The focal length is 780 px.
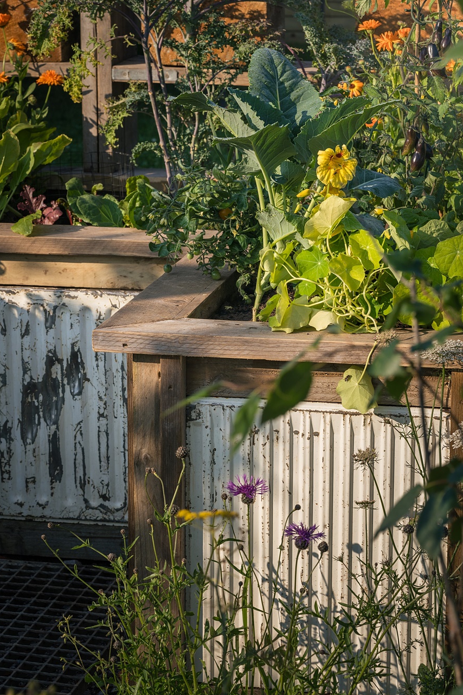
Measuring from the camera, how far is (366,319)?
1.78m

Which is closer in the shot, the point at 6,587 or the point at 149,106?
the point at 6,587

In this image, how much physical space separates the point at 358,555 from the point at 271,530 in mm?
209

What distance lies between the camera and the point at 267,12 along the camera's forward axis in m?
3.50

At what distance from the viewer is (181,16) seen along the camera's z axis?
3237mm

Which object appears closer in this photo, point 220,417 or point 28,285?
point 220,417

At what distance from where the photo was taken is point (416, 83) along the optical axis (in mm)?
2191

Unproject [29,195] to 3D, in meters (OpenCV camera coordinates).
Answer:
(-0.80, -0.60, 3.08)

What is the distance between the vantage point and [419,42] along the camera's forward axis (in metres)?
2.51

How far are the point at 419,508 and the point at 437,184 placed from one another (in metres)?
0.94

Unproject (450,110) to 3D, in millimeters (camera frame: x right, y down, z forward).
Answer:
(583, -632, 2080)

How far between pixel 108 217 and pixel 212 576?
5.26ft

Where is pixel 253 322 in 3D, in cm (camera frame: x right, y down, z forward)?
(5, -6, 187)

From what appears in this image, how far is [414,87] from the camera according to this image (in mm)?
2225

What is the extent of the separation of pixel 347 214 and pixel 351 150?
1.24ft

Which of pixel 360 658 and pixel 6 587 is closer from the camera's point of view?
pixel 360 658

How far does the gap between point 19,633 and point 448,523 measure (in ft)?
4.93

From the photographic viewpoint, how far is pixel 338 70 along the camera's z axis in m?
3.30

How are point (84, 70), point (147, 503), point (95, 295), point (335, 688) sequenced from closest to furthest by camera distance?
point (335, 688) < point (147, 503) < point (95, 295) < point (84, 70)

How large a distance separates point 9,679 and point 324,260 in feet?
4.95

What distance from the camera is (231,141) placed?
5.80 feet

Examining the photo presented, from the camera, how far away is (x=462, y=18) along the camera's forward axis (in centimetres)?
317

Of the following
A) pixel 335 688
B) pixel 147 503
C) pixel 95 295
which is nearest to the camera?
pixel 335 688
